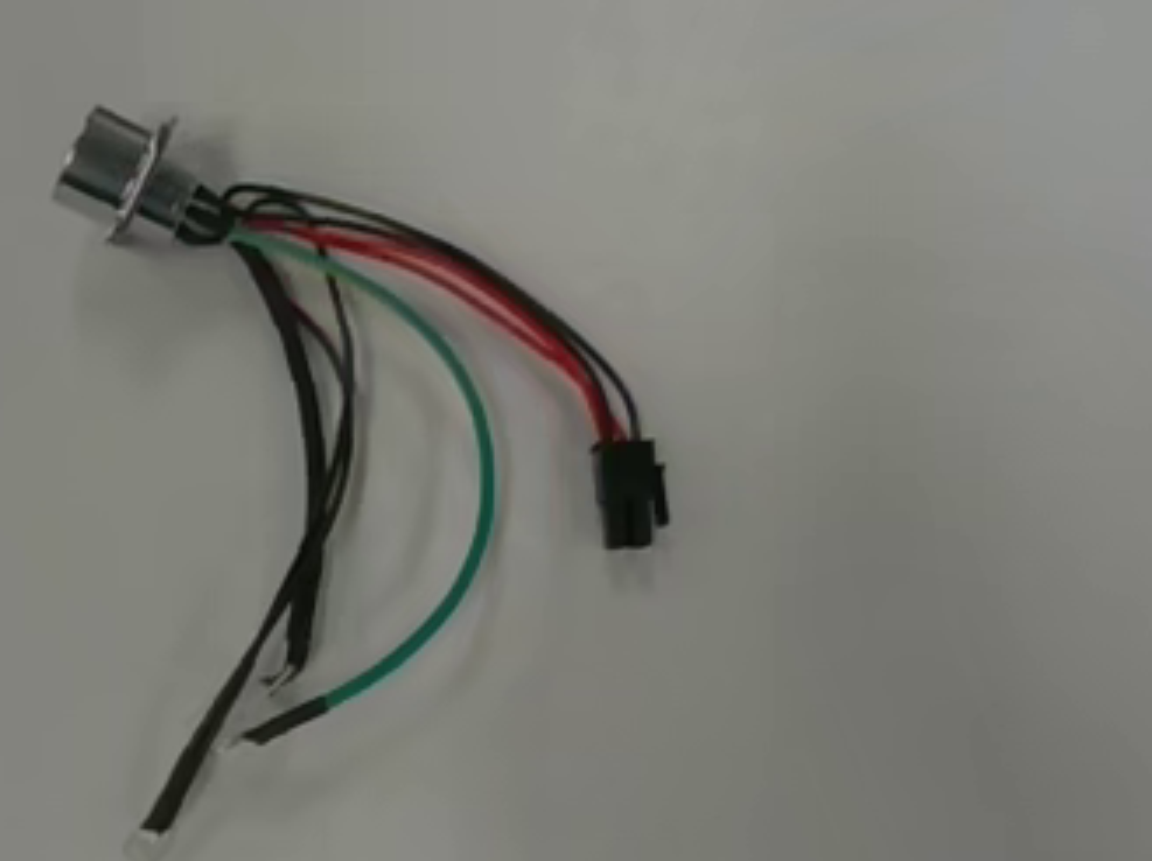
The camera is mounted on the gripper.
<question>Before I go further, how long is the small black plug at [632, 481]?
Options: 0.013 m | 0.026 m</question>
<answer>0.026 m</answer>
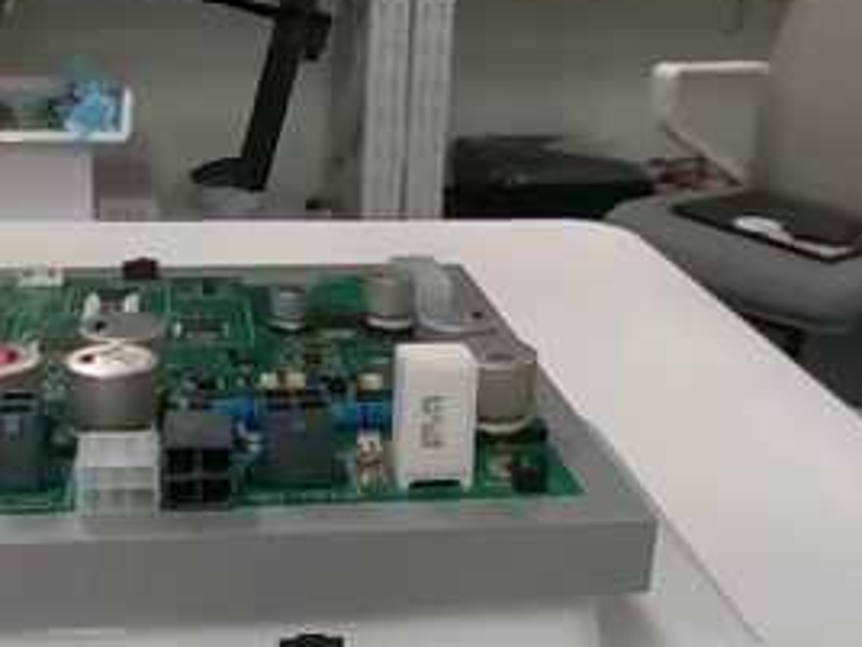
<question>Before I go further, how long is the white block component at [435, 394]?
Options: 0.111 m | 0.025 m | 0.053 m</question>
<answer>0.025 m</answer>
